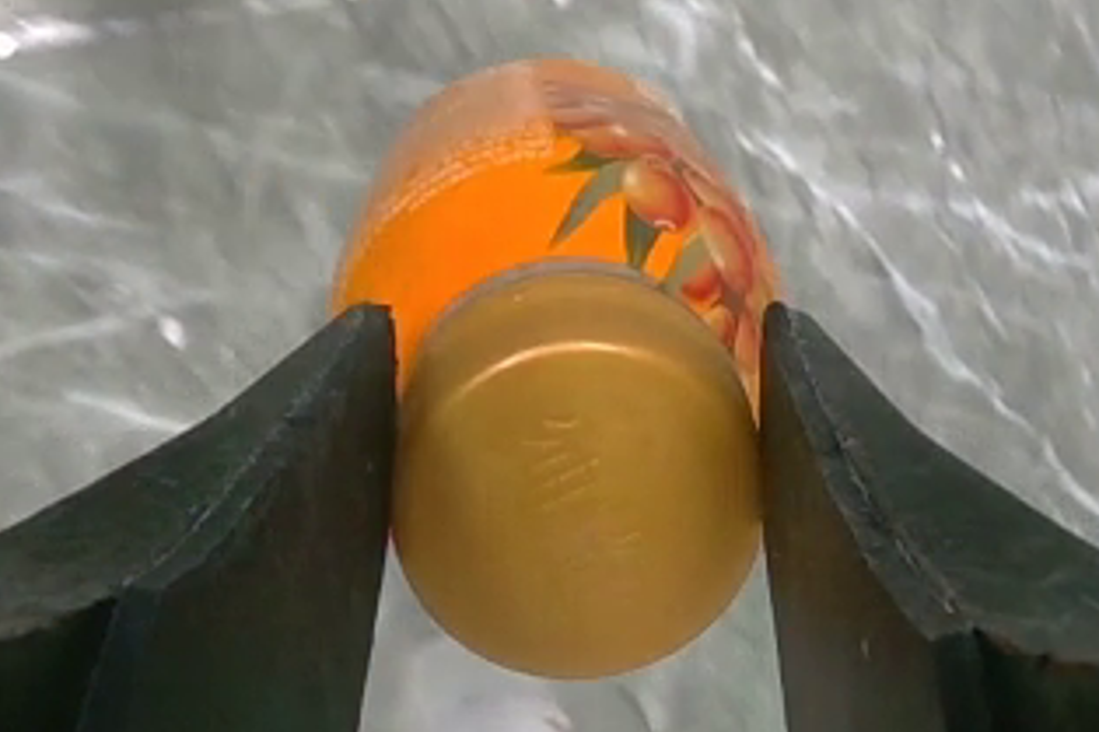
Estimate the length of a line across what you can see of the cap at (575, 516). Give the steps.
Actual size: about 4.3 cm
Edges: (575, 264), (575, 677)
Size in the image = 677 - 264 = 413 px
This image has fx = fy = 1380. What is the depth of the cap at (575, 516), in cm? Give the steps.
Depth = focal length * actual size / size in the image = 1380 * 4.3 / 413 = 14.4 cm
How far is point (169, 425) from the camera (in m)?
0.38
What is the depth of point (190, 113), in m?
0.38
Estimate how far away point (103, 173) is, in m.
0.37
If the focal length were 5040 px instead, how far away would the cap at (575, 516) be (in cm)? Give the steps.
Depth = focal length * actual size / size in the image = 5040 * 4.3 / 413 = 52.5 cm
